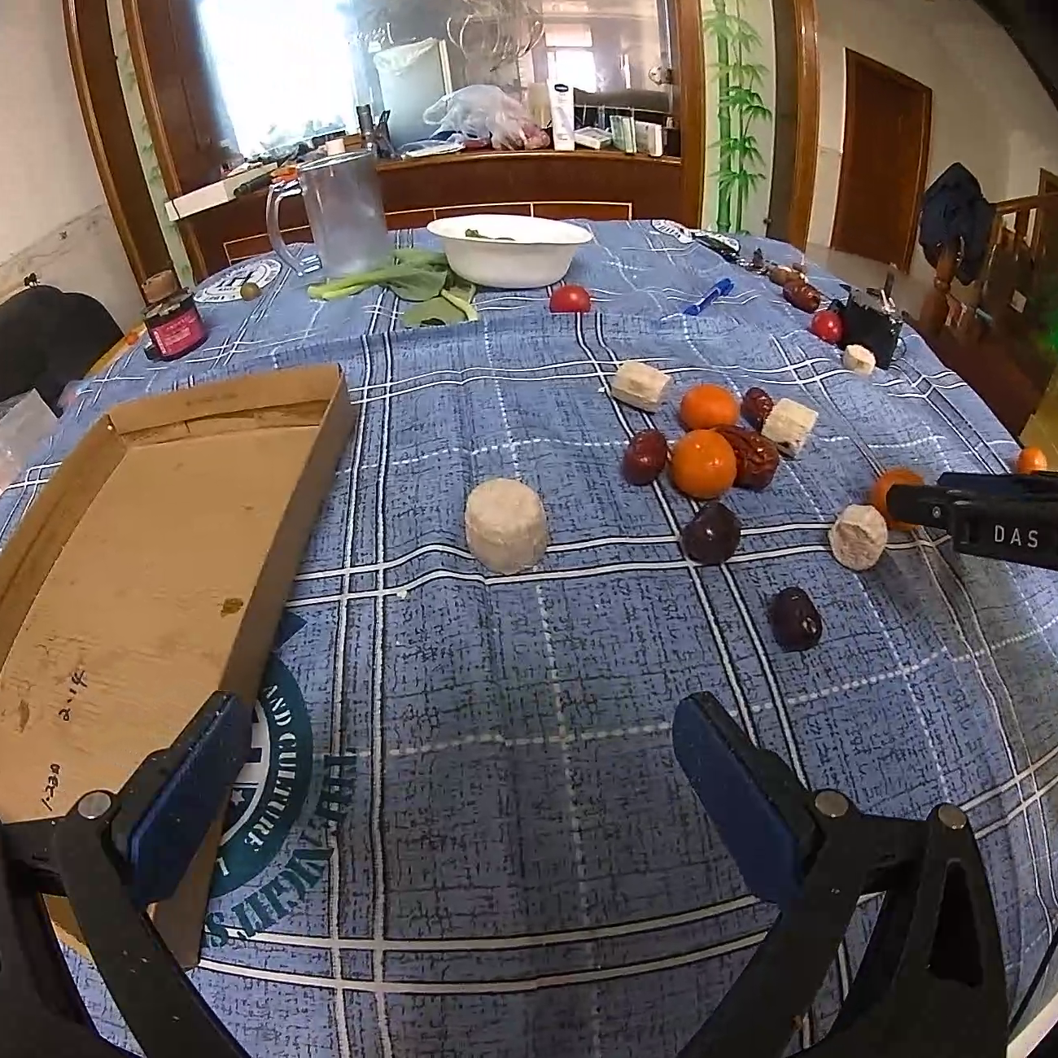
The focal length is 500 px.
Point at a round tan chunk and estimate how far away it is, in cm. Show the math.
Position in the image: (508, 538)
Opposite edges: (498, 479), (513, 573)
Size in pixels = √((513 − 498)² + (573 − 479)²) = 95 px
True size ≈ 3.9 cm
Depth = focal length × true size / size in pixels = 500 × 3.9 / 95 = 20.5 cm
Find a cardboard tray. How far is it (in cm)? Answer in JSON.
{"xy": [137, 592], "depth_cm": 22.1}
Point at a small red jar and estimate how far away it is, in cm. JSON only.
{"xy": [173, 321], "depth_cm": 39.6}
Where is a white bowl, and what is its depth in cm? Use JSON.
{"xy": [522, 251], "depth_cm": 36.0}
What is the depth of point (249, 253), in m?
1.003
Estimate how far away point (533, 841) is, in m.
0.138
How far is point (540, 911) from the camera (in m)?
0.122
